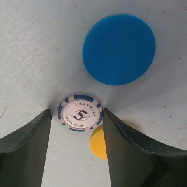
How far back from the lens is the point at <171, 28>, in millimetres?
Its depth is about 116 mm.
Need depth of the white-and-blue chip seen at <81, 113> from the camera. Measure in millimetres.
The depth is 147 mm.
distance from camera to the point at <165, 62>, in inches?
Around 5.1 in.
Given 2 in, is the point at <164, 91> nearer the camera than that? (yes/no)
no
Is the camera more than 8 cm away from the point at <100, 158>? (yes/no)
yes
